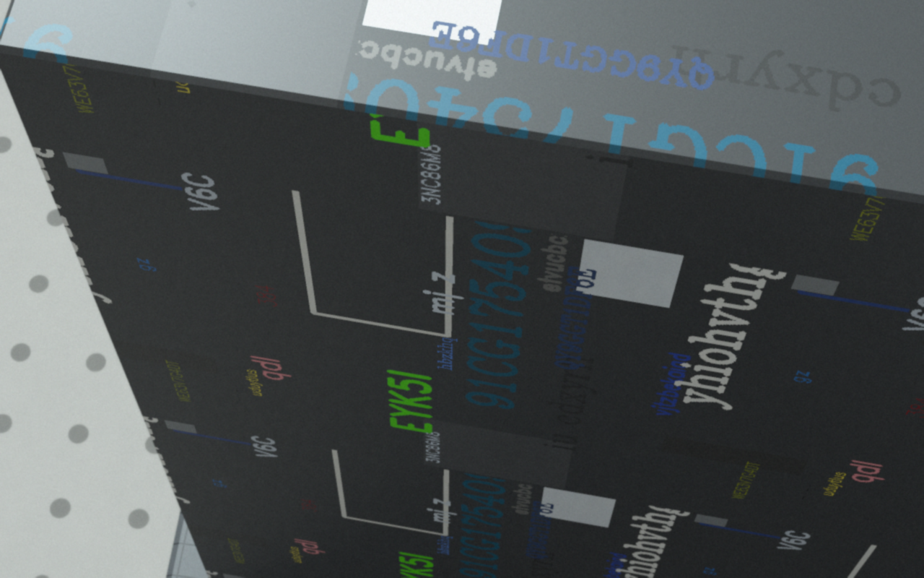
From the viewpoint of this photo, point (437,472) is 34.9cm away.
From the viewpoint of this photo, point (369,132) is 23.4cm away.
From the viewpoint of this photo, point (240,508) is 39.3cm away.
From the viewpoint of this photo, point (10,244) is 140.5cm away.
